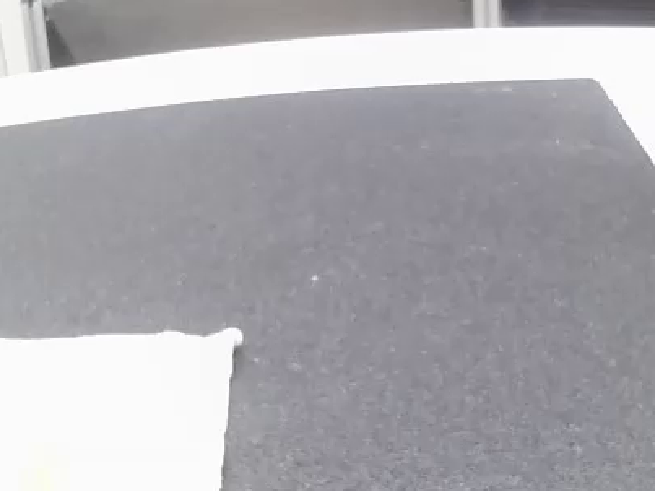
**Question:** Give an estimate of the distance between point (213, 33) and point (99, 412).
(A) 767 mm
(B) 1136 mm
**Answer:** B

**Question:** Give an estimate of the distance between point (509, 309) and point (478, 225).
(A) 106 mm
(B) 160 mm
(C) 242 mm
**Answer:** A

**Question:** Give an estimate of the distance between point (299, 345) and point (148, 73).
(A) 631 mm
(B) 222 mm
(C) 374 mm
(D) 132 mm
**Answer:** A

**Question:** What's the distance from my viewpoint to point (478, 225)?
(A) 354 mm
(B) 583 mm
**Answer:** B

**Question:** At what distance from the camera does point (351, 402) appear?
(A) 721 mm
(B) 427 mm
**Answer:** B

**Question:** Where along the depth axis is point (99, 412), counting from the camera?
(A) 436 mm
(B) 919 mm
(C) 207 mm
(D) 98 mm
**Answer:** A

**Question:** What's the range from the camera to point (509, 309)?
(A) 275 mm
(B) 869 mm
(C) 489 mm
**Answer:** C

